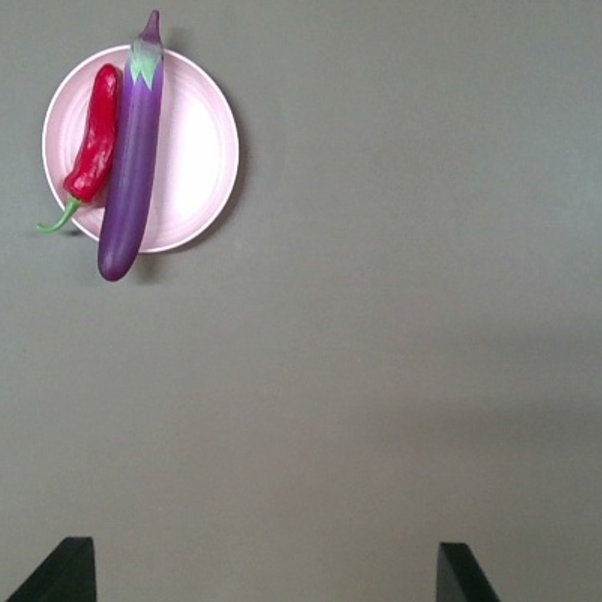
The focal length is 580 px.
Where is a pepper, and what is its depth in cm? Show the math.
Position in the image: (86, 177)
Opposite edges: (63, 225), (121, 75)
Span in the image = √((121 - 63)² + (225 - 75)²) = 161 px
Physical span ≈ 15.6 cm
Depth = focal length × physical span / span in the image = 580 × 15.6 / 161 = 56.2 cm
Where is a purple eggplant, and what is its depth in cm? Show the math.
Position in the image: (140, 105)
Opposite edges: (116, 143), (155, 149)
Span in the image = √((155 - 116)² + (149 - 143)²) = 39 px
Physical span ≈ 3.6 cm
Depth = focal length × physical span / span in the image = 580 × 3.6 / 39 = 53.5 cm
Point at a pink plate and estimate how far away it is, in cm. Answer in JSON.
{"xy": [197, 161], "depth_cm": 59.2}
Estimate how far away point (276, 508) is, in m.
0.66
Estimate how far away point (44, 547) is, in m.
0.68
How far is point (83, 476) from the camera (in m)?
0.66
